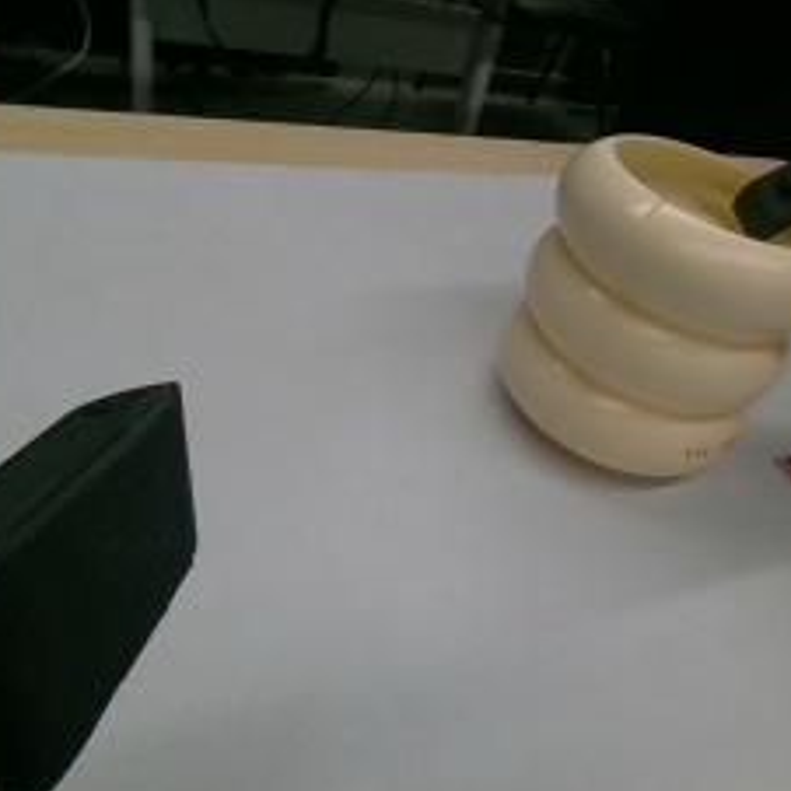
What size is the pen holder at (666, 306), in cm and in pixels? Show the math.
Physical size ≈ 12.6 cm
Edges: (613, 466), (732, 163)
Size in the image = √((732 - 613)² + (466 - 163)²) = 326 px
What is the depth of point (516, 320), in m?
0.288
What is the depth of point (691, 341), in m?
0.244
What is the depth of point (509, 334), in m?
0.290
